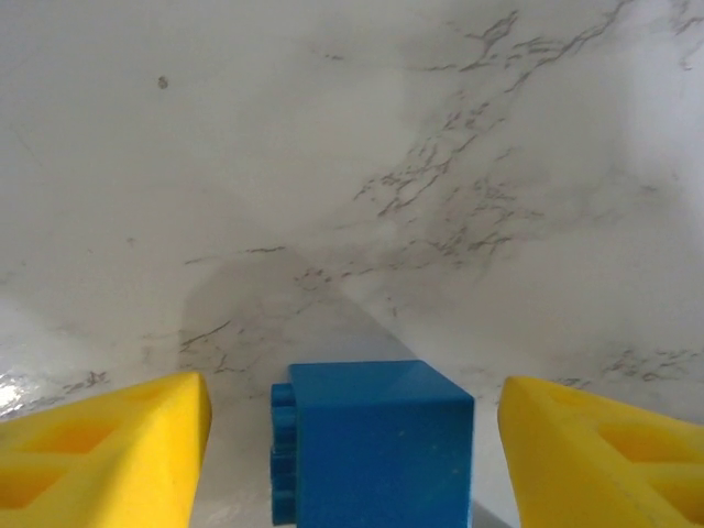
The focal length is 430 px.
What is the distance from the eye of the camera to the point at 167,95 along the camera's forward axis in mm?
106

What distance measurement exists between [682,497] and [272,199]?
0.322 ft

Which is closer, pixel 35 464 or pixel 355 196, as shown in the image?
pixel 35 464

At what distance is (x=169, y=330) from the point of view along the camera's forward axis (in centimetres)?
10.9

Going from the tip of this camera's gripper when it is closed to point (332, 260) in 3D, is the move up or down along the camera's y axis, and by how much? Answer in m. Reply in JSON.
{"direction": "up", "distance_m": 0.030}

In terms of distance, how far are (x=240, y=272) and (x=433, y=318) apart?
55mm

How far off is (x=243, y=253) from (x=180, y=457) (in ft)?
0.164

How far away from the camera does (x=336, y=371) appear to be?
110mm

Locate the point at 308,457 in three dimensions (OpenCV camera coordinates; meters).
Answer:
(-0.008, 0.039, 0.085)

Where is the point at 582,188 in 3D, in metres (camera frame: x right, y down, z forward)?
(0.071, -0.023, 0.131)

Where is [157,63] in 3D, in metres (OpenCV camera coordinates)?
(-0.048, -0.049, 0.105)

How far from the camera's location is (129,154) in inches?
4.14

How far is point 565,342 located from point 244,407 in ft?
0.320

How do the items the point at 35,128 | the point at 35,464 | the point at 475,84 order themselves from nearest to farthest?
the point at 35,464 < the point at 35,128 < the point at 475,84

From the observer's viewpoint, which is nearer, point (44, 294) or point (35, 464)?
point (35, 464)

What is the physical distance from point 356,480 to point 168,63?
0.106m

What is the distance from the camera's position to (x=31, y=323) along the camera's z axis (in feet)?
0.336

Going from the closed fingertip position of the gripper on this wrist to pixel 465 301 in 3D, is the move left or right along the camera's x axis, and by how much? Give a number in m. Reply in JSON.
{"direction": "right", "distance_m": 0.033}

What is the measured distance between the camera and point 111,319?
10.6cm

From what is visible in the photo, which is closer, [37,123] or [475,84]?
[37,123]

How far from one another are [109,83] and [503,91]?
0.105m

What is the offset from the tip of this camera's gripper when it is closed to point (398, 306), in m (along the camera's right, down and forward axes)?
(0.013, -0.017, 0.026)

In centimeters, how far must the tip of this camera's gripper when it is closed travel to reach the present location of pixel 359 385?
0.4

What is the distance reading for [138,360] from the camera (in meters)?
0.108

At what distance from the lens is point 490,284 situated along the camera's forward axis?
0.126 meters

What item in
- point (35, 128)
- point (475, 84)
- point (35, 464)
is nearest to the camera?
point (35, 464)

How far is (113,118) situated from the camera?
0.341 ft
